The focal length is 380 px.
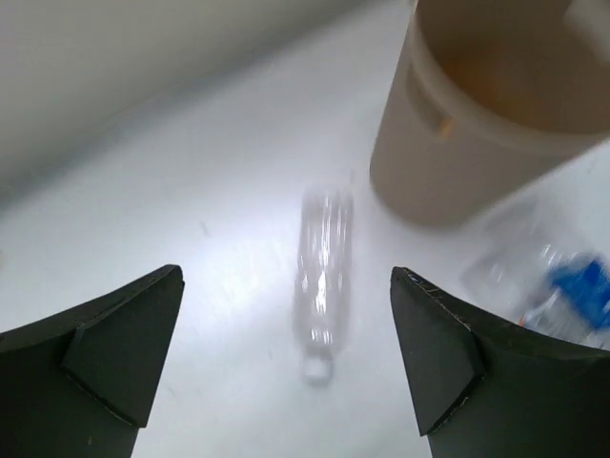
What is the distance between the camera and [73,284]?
1.460ft

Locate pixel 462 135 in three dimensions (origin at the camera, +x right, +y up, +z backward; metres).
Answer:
(0.124, 0.073, -0.279)

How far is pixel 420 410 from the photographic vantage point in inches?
4.46

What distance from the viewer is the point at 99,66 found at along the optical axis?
0.459 meters

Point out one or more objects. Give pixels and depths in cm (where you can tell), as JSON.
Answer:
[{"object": "bin", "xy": [448, 182], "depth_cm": 35.4}, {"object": "long clear bottle", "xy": [322, 277]}]

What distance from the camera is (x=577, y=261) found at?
42.1cm

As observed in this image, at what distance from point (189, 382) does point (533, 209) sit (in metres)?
0.474

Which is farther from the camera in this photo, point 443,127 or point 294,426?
point 294,426

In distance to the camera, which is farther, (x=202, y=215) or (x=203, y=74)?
(x=203, y=74)

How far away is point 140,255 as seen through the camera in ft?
1.494

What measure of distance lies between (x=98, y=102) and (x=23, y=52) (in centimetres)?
11.1

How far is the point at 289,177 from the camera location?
48.5 cm

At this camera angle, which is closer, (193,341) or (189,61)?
(193,341)

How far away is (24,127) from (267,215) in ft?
1.071

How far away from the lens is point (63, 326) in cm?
8.4

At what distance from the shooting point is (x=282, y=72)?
1.728ft

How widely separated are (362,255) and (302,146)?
16.4cm

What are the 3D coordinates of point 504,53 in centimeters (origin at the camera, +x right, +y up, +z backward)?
(21.8, 18.8, -39.0)
